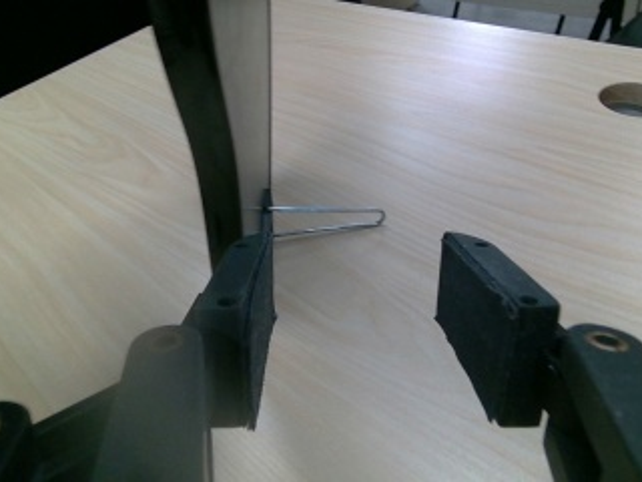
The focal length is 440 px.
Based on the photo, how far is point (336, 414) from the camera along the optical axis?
0.197 m

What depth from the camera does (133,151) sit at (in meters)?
0.367

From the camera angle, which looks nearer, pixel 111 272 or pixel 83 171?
pixel 111 272

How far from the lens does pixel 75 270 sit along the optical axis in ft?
0.919

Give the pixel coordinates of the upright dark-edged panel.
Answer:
[225,111]

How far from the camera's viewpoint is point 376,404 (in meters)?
0.198

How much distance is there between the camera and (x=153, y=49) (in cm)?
51.2

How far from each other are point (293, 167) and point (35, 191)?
21.1cm

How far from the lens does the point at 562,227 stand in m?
0.254

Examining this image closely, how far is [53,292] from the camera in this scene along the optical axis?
0.269 metres

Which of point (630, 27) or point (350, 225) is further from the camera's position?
point (630, 27)

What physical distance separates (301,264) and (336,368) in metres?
0.070

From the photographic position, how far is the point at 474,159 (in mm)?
304

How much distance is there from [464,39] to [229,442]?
416 mm

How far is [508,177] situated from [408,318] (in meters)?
0.129

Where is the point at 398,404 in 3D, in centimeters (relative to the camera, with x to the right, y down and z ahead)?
(3.5, 7.4, 19.7)

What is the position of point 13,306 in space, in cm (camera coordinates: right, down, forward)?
(-19.0, 4.0, 26.6)

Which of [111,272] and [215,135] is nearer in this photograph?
[215,135]
